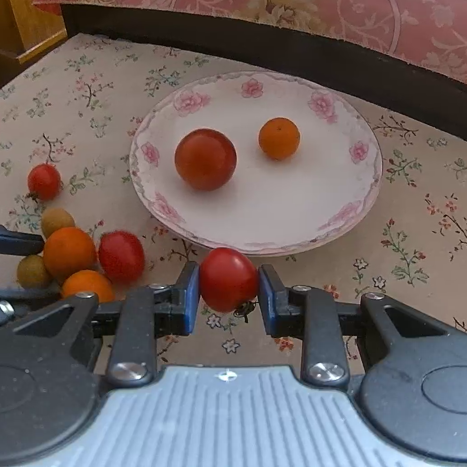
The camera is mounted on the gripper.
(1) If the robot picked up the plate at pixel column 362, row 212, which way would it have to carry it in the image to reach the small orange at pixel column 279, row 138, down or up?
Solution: Up.
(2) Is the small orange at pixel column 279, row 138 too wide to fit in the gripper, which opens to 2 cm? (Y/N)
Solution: Y.
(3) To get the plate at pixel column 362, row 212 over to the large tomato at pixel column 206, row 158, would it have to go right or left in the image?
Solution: Left.
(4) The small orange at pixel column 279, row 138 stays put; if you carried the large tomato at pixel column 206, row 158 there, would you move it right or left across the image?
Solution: Right.
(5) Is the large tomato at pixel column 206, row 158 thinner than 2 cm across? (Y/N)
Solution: N.
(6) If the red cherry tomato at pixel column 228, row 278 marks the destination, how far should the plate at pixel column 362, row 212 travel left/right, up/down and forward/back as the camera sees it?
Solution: Left 8.3 cm, down 2.3 cm, back 6.2 cm.
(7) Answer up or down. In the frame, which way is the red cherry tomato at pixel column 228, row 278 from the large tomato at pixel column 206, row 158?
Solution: Down.
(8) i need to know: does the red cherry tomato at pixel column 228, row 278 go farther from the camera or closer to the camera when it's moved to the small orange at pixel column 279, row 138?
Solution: Farther.
